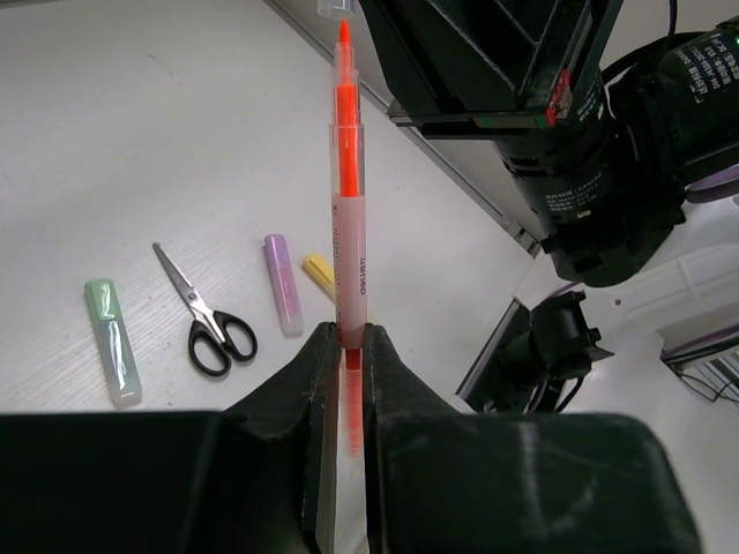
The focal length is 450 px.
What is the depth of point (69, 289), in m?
0.408
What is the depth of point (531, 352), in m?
0.544
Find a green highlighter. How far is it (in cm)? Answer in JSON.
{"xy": [106, 316], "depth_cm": 39.8}
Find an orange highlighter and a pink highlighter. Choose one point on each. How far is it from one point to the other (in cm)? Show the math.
Orange highlighter: at (348, 129), depth ≈ 11.6 cm
Pink highlighter: at (275, 245), depth ≈ 50.9 cm
Difference across the image ≈ 10.3 cm
Depth difference = 50.9 - 11.6 = 39.3 cm
Straight-line distance = sqrt(difference across the image^2 + depth difference^2) = sqrt(10.3^2 + 39.3^2) = 40.6 cm
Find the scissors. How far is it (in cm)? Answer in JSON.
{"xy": [211, 323], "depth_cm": 44.6}
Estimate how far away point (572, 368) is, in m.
0.492
